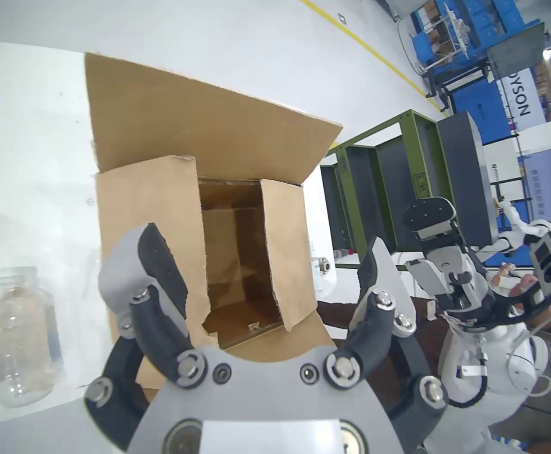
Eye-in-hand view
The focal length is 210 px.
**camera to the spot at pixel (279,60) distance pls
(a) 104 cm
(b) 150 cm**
b

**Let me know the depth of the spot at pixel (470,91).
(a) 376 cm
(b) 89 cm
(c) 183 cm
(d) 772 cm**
a

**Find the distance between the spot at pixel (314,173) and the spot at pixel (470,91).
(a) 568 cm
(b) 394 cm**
a

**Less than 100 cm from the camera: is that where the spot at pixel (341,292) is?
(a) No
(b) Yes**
a

